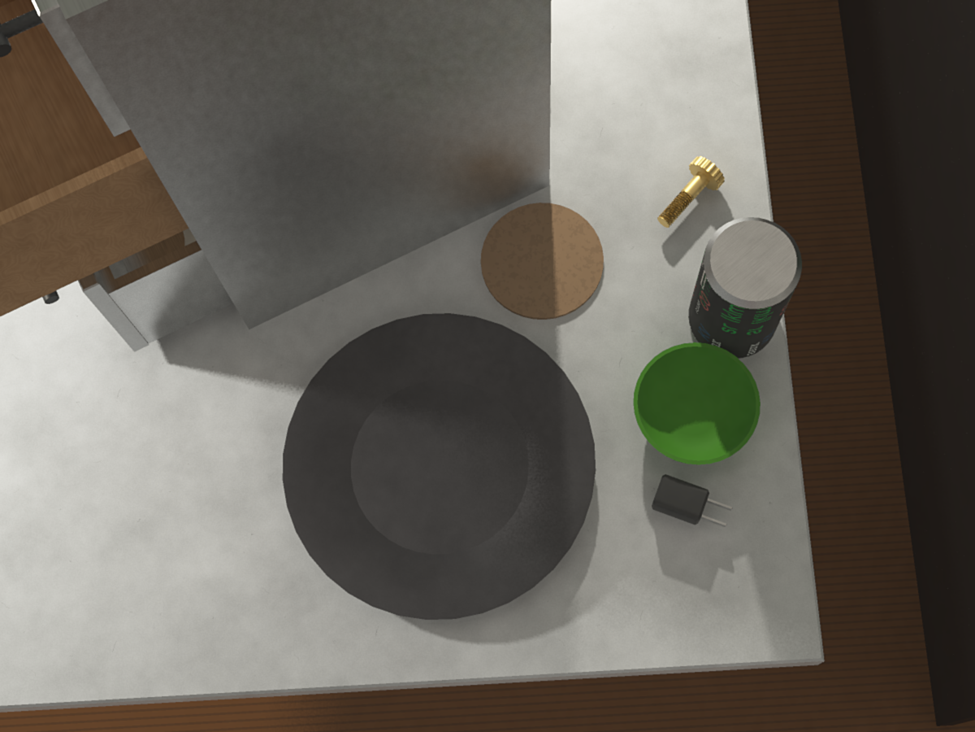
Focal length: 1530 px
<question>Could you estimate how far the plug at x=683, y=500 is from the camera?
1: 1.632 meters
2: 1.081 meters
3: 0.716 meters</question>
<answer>2</answer>
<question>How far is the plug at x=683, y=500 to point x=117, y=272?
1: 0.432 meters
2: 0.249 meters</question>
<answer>1</answer>
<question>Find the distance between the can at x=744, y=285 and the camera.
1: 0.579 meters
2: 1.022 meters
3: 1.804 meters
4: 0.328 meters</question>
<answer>2</answer>
